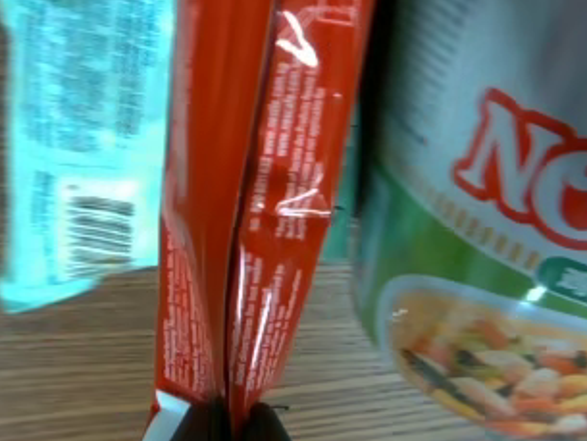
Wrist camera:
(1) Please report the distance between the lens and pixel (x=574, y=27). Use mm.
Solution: The camera is 86 mm from pixel (x=574, y=27).
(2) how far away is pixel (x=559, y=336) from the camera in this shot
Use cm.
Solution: Around 11.0 cm.
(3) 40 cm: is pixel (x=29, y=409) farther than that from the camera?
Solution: No
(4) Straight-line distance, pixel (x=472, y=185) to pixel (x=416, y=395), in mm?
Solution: It comes to 133 mm.
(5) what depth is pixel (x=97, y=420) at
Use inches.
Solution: Depth: 7.5 in.
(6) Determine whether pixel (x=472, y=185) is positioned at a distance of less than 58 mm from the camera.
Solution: No
